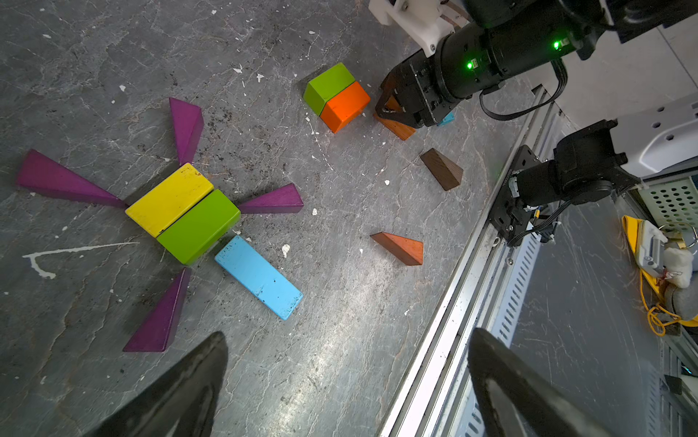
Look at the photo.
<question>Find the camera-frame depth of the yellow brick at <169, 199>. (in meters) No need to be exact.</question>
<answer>Roughly 0.20 m.</answer>
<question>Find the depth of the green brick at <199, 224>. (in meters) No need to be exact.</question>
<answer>Roughly 0.21 m.</answer>
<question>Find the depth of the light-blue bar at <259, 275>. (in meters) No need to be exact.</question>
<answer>Roughly 0.23 m.</answer>
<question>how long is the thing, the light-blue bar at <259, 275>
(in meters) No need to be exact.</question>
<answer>Roughly 0.09 m.</answer>
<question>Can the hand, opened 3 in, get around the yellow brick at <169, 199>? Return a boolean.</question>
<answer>True</answer>
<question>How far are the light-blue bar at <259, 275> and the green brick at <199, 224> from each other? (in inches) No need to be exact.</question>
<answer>Roughly 3 in.</answer>
